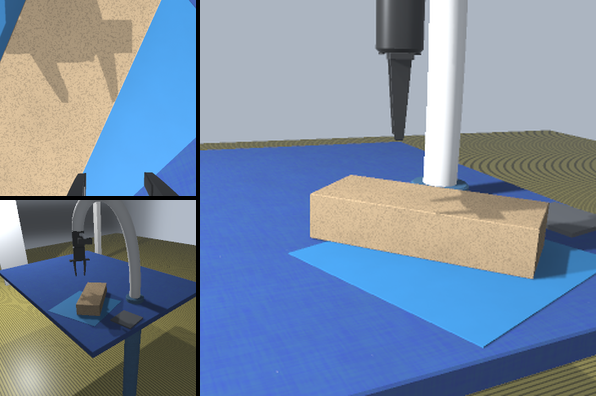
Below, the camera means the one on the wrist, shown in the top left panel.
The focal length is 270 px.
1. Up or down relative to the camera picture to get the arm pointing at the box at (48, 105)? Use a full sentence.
The gripper, to aim squarely at the box at (48, 105), must move in the image up.
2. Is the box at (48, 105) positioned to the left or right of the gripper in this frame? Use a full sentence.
To bring the tool in line with the box at (48, 105), nudge it left.
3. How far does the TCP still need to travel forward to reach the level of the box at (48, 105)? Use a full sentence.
For the fingertips to be even with the box at (48, 105), the arm must advance 0.077 meters.
